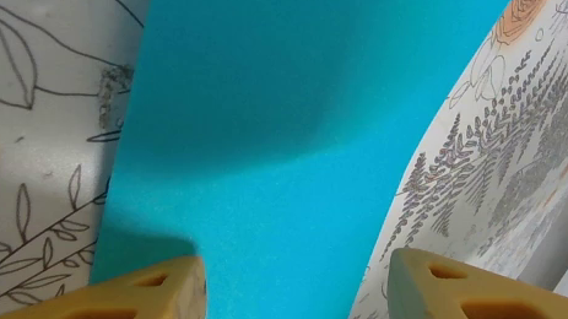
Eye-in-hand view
Q: by how far is the paper at (303,70) above or below the gripper axis in the wrist cam image
Report lengths in metres. Use signs: + is down.
A: -0.039
Q: Which side of the fingers is the paper at (303,70) on, and how far over, in metres? Positive means right.
A: +0.001
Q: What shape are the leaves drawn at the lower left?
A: Narrow, pointed ovals
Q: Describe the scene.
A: A smooth, bright turquoise sheet or panel fills the middle of the view, partly in shadow. White surfaces printed with dark botanical line drawings lie on both sides of it. Two yellow-orange gripper fingers reach in from the bottom edge.
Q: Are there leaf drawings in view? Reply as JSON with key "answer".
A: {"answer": "yes"}
